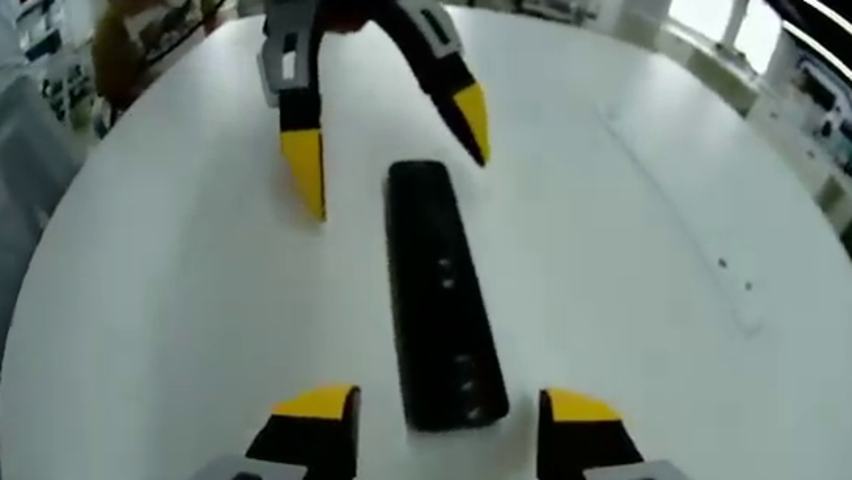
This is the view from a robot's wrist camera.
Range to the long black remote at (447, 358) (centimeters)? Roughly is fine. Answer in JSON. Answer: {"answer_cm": 13}
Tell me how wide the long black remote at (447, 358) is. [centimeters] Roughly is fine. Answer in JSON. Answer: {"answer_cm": 4}
